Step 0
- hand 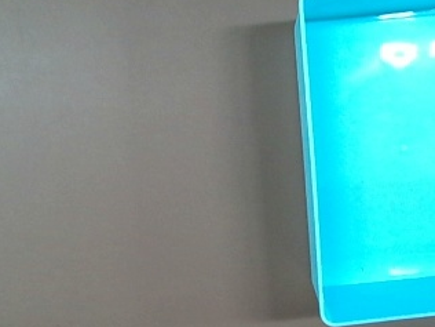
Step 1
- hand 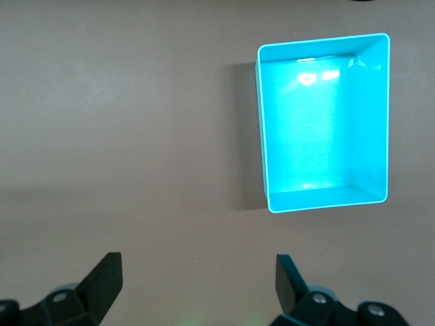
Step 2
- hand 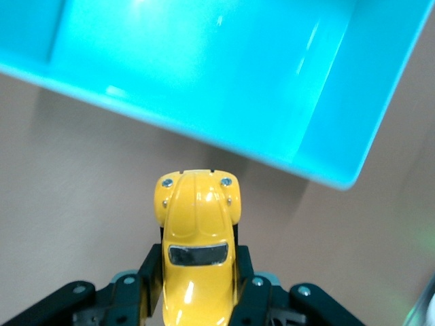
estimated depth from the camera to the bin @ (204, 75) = 11.7 inches
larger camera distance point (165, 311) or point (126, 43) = point (126, 43)
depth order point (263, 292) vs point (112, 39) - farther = point (112, 39)
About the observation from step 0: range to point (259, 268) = 24.0 inches
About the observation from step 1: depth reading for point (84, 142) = 23.6 inches
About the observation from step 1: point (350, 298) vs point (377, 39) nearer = point (377, 39)
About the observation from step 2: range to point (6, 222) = 11.0 inches
